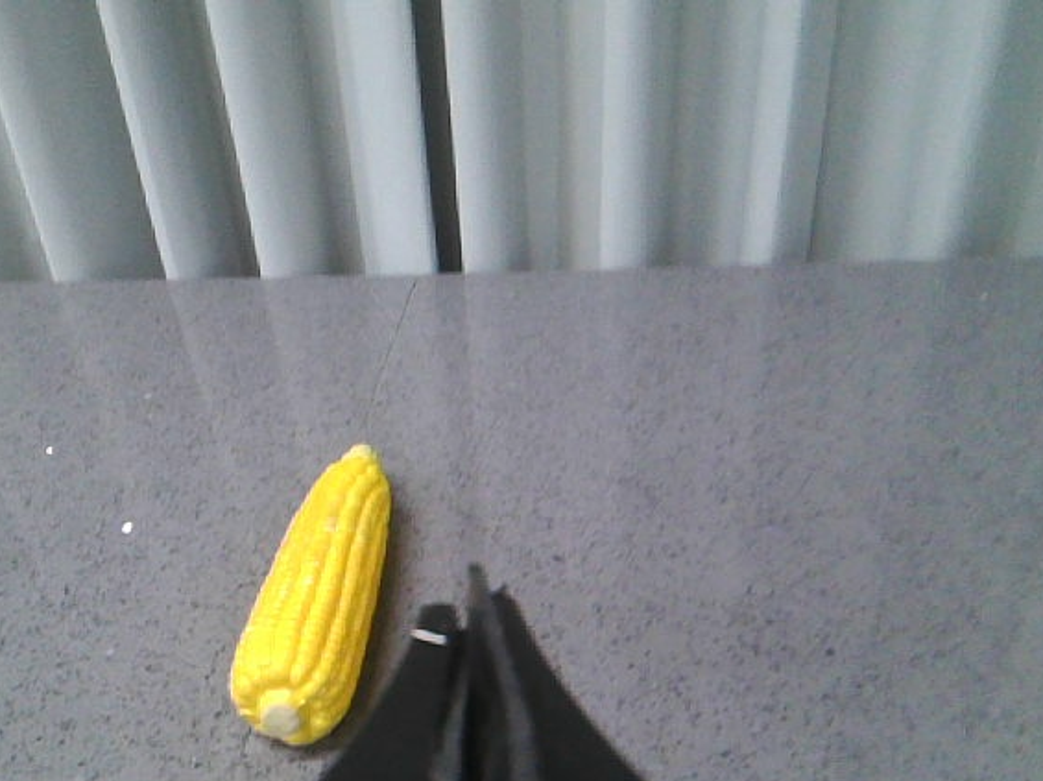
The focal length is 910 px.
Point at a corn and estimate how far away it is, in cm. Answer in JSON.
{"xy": [316, 595], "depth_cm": 36.6}
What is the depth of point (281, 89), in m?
0.722
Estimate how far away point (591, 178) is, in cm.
71.4
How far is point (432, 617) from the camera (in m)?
0.107
